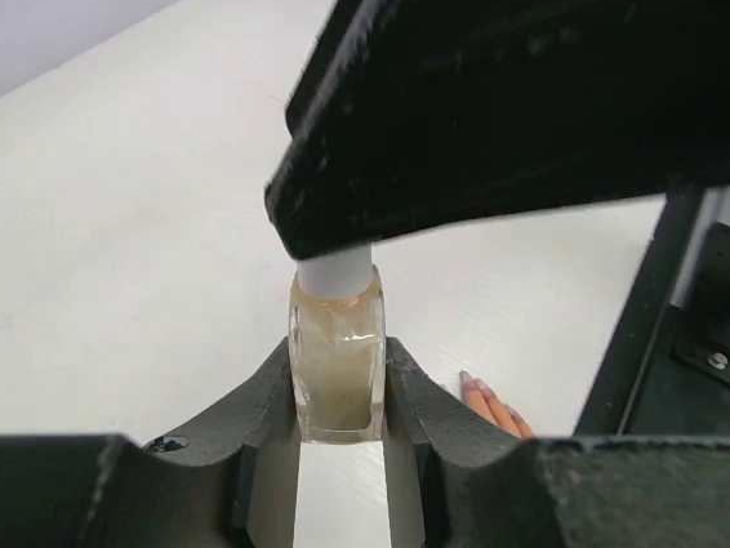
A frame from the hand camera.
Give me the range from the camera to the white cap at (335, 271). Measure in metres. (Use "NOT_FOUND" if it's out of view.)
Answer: About 0.101 metres from the camera.
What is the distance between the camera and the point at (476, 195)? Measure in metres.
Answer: Estimated at 0.075 metres.
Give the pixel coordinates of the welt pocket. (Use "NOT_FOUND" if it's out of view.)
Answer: NOT_FOUND
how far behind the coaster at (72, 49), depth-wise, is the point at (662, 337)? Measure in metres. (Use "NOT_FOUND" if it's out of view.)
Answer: NOT_FOUND
